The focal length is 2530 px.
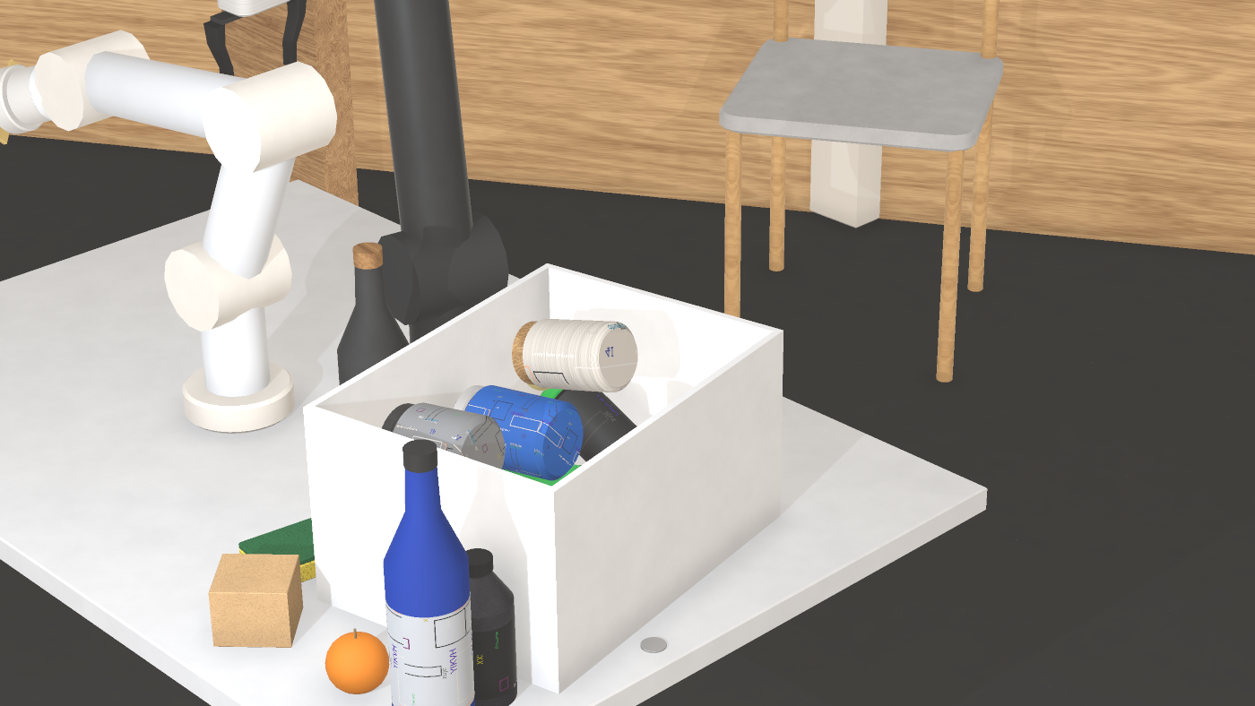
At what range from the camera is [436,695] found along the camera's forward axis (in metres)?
2.28

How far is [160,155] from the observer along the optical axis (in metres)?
5.37

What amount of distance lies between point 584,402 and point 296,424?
395 mm

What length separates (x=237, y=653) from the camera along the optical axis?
8.082ft

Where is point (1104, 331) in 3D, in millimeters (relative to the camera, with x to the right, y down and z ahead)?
(862, -40, 4573)

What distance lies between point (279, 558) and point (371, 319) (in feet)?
0.89

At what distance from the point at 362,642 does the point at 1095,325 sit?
2.49 metres

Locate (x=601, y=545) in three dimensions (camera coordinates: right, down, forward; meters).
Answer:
(-0.025, 0.182, 2.391)

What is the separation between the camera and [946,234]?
14.036 feet

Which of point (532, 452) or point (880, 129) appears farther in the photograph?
point (880, 129)

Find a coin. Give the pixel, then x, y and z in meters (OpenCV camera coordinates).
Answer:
[653, 644], at (0.026, 0.284, 2.466)

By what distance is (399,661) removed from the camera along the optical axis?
227.3 cm

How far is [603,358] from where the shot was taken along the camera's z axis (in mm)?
2540

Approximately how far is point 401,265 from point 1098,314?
2181 mm

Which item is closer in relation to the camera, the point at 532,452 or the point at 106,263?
the point at 532,452

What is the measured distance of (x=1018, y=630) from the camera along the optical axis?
369.3cm

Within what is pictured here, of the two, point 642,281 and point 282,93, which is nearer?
point 282,93

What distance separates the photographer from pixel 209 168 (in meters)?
5.30
